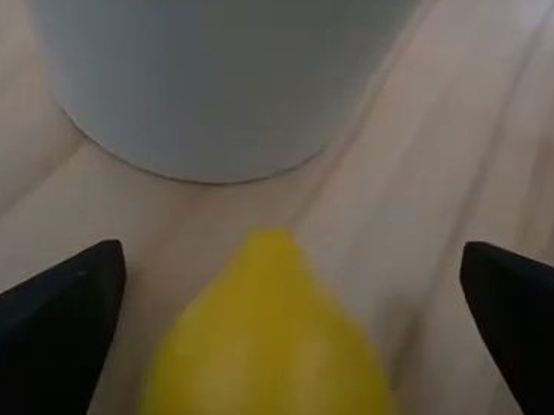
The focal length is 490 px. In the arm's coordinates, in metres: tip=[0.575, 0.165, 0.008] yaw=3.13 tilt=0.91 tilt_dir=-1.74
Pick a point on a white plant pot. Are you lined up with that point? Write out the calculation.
White plant pot: at (219, 29)
Where the gripper would land if it went straight down: (295, 269)
Offset right in the picture ≈ -0.025 m
Offset up in the picture ≈ 0.015 m
Picture right, in the arm's axes = (cos(yaw), sin(yaw)) = (cos(3.13), sin(3.13)) = (-1.000, 0.012)
Picture up, in the arm's axes = (-sin(yaw), cos(yaw)) = (-0.012, -1.000)
Move = offset right × picture right + offset up × picture up = -0.025 × (-1.000, 0.012) + 0.015 × (-0.012, -1.000) = (0.025, -0.015) m
Goal = tip + move = (0.575, 0.165) + (0.025, -0.015) = (0.600, 0.150) m
Length of the move = √(0.025² + (-0.015)²) = 0.029 m
Lined up (within 0.02 m)? 0.029 ≥ 0.02, so no
